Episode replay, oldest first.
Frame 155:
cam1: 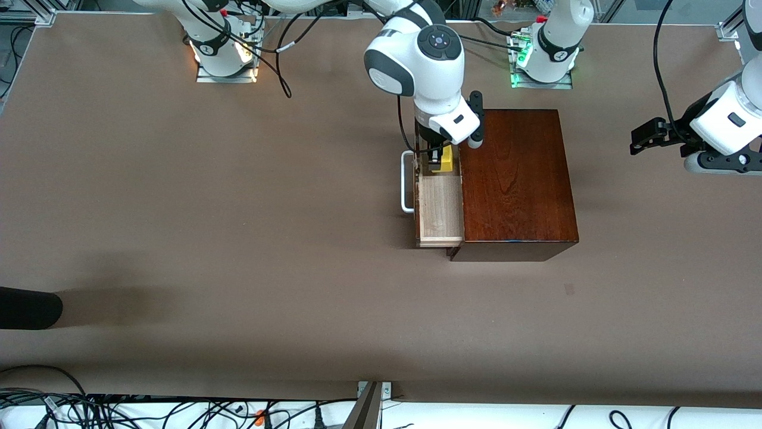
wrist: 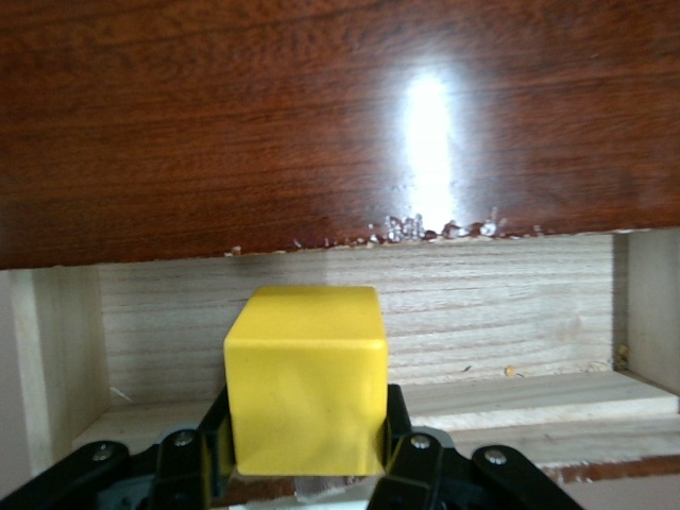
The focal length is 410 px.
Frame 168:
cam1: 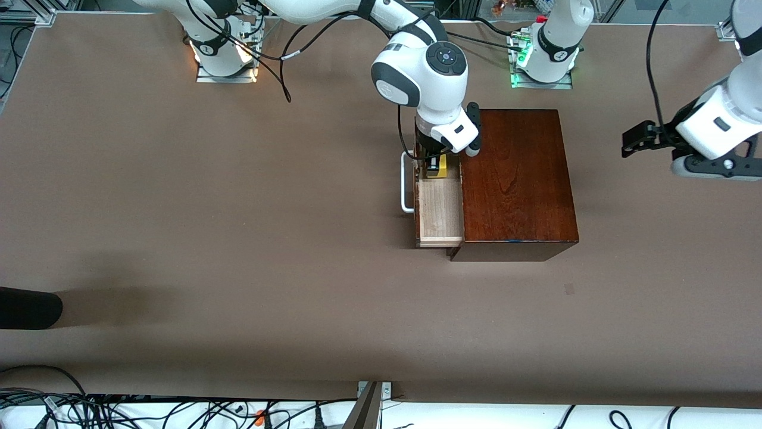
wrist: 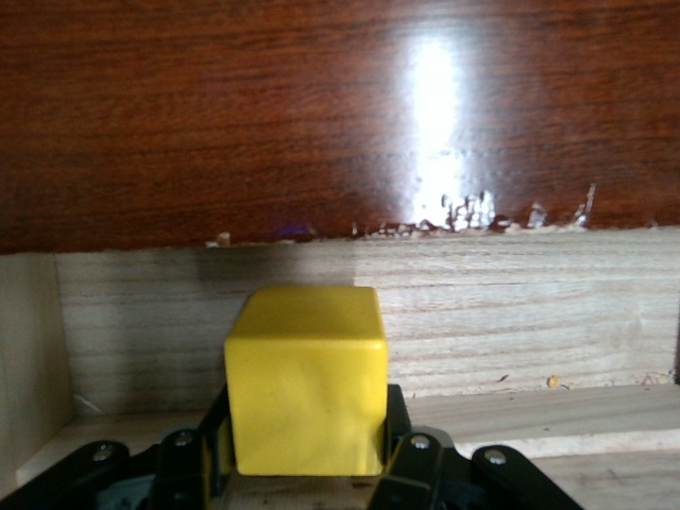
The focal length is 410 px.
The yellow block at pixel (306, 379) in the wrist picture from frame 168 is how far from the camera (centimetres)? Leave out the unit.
12.4
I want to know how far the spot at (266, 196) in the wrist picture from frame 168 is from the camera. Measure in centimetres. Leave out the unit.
9.9
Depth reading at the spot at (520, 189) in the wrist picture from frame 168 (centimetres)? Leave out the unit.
10.3
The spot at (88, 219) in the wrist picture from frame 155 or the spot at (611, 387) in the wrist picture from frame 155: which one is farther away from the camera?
spot at (611, 387) in the wrist picture from frame 155
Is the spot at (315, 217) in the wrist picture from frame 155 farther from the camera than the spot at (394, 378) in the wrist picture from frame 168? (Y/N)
N
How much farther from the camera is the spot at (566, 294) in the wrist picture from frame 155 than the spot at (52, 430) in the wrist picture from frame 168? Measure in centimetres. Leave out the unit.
6.8
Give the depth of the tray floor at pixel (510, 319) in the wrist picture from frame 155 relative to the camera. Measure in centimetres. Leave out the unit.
24.2
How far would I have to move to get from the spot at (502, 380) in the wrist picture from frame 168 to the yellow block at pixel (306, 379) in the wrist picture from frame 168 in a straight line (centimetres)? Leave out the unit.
12.3
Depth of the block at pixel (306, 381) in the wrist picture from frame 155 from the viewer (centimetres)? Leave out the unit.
12.4
